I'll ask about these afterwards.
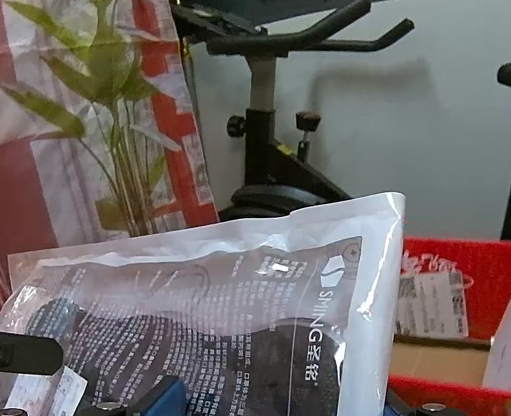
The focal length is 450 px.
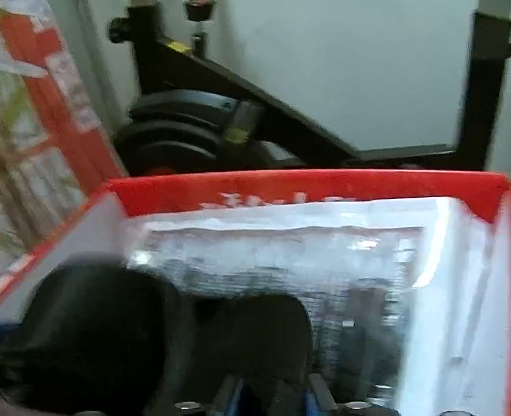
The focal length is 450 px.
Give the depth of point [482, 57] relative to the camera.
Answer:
It's about 0.581 m away.
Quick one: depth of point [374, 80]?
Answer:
0.943 m from the camera.
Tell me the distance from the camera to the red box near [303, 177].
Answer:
I'd say 0.280 m.
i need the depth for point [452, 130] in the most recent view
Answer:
Its depth is about 0.926 m.
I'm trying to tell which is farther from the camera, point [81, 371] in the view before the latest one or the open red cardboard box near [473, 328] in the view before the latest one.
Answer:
The open red cardboard box near [473, 328] in the view before the latest one, I'd say.
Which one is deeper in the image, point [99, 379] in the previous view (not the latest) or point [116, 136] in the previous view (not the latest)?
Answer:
The more distant is point [116, 136] in the previous view (not the latest).
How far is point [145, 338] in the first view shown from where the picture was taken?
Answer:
That's 0.176 m.
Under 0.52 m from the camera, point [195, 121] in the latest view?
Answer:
no
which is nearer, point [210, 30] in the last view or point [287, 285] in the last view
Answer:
Point [287, 285] in the last view is closer to the camera.
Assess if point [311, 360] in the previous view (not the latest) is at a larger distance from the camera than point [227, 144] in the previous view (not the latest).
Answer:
no
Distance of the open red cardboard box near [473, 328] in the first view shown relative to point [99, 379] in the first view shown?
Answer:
Roughly 0.388 m.
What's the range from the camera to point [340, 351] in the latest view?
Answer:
Roughly 0.212 m from the viewpoint.
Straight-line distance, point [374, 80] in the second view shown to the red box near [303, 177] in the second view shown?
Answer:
I'd say 0.751 m.
